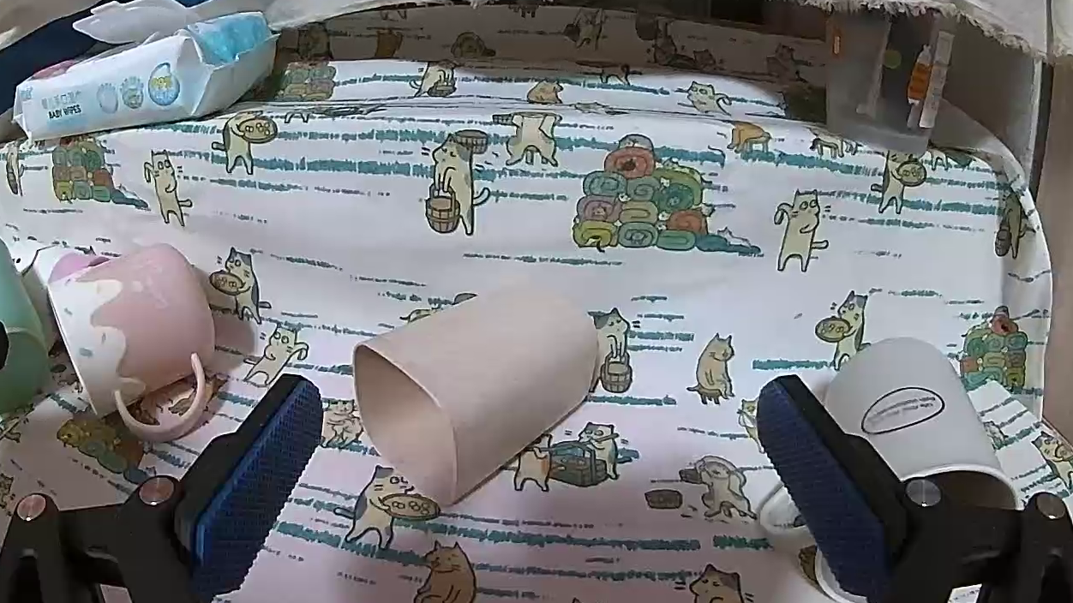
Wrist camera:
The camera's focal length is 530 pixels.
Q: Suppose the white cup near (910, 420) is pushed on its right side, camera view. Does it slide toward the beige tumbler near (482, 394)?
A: yes
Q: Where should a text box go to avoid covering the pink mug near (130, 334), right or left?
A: right
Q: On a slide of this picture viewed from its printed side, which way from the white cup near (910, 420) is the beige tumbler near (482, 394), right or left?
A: left
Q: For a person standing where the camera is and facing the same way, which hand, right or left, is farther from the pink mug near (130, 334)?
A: right
